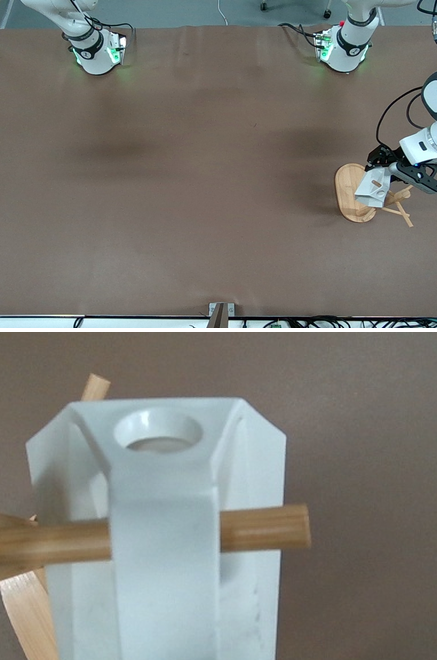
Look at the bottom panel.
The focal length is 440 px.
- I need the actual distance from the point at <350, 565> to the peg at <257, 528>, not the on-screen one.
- Around 333 millimetres, point to point.
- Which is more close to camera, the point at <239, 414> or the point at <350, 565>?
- The point at <239, 414> is in front.
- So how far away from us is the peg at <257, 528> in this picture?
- 98 millimetres or so.
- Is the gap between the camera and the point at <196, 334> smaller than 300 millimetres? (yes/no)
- No.
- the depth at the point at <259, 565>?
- 118 millimetres or so.
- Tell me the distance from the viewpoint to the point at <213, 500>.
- 95 millimetres from the camera.
